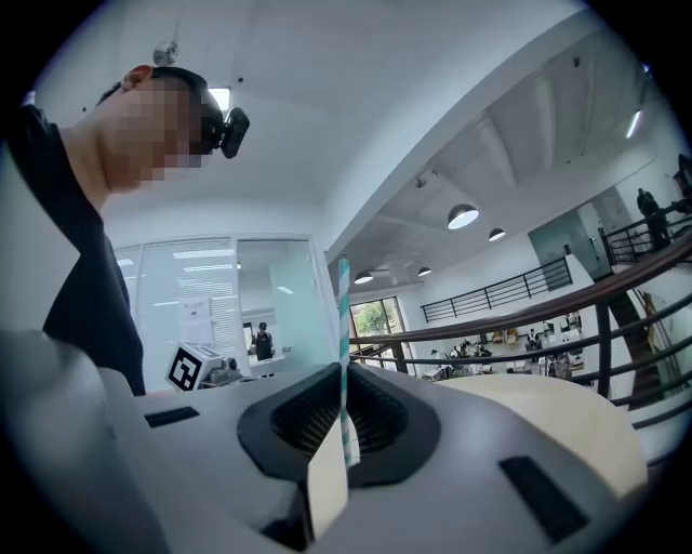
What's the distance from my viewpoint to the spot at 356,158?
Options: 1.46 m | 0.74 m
1.46 m
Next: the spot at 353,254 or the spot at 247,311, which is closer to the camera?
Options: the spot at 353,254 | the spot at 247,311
the spot at 247,311
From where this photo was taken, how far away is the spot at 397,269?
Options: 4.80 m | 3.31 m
4.80 m
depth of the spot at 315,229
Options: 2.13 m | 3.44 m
2.13 m
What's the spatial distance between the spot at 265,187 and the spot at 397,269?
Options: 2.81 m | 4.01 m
4.01 m
